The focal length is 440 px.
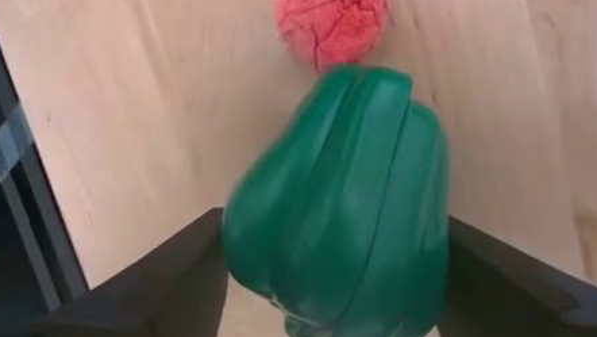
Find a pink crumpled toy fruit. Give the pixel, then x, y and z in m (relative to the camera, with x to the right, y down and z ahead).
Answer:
[332,0], at (0.008, -0.037, 0.096)

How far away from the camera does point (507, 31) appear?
0.336ft

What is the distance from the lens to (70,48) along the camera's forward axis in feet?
0.431

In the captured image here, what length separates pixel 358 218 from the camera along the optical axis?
0.078 meters

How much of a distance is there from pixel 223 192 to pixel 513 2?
0.091 metres

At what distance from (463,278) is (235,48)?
8.0cm

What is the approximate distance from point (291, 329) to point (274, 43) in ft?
0.232

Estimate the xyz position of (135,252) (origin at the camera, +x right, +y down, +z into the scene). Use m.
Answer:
(-0.054, 0.028, 0.146)

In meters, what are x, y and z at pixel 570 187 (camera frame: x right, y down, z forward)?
(0.066, 0.005, 0.108)

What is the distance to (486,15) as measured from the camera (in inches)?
4.03

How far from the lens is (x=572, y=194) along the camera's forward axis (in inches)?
4.28

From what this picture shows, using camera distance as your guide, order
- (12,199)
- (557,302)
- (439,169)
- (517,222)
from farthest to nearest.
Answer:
(12,199), (517,222), (439,169), (557,302)

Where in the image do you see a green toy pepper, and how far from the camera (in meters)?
[345, 211], 0.078 meters

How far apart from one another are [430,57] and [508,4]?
0.81 inches

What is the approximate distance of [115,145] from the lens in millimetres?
136

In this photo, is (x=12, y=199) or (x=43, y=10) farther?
(x=12, y=199)

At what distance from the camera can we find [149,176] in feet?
0.447

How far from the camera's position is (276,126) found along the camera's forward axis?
0.399 ft

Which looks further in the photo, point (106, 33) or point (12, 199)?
point (12, 199)
